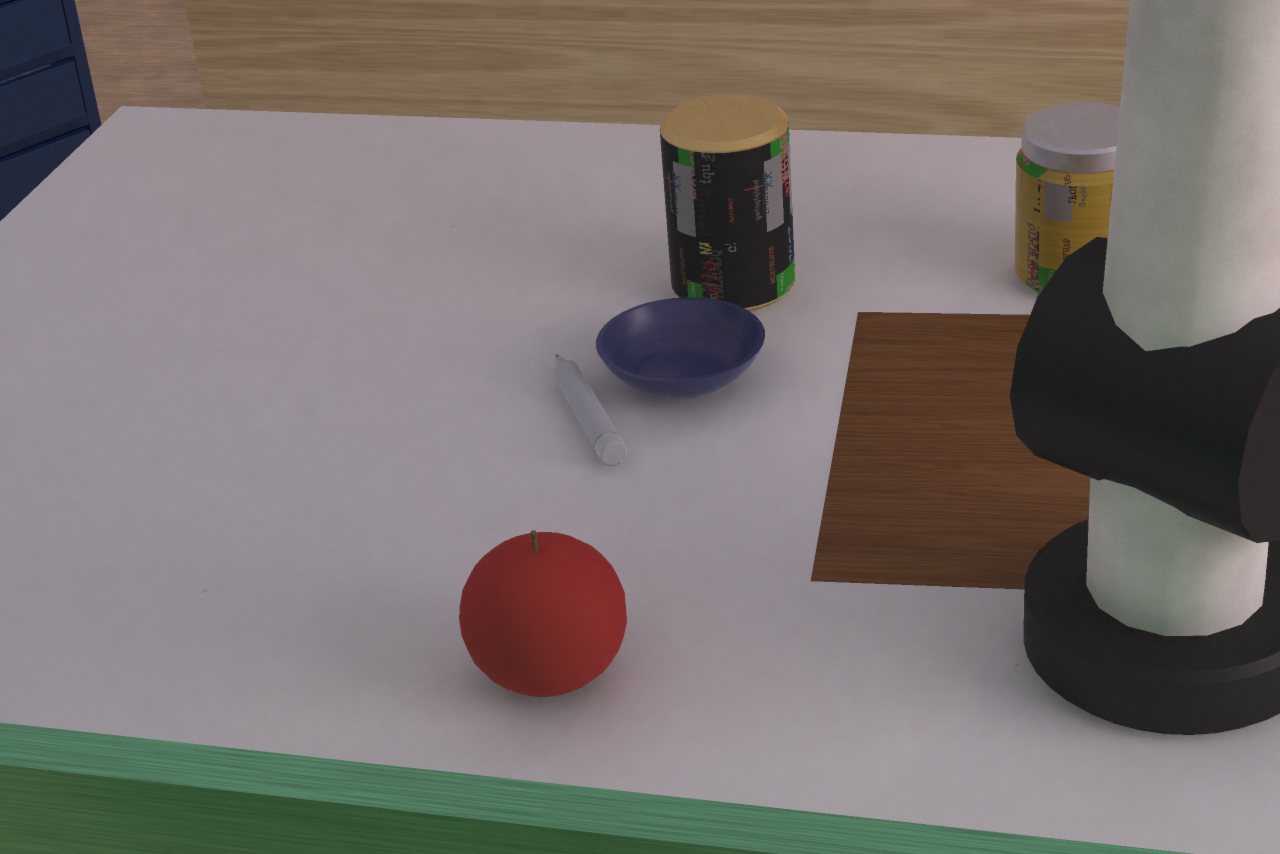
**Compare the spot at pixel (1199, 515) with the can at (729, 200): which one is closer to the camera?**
spot at pixel (1199, 515)

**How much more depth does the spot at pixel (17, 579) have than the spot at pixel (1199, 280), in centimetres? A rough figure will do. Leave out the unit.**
25

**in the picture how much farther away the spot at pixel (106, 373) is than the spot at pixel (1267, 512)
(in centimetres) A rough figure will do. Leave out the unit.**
40

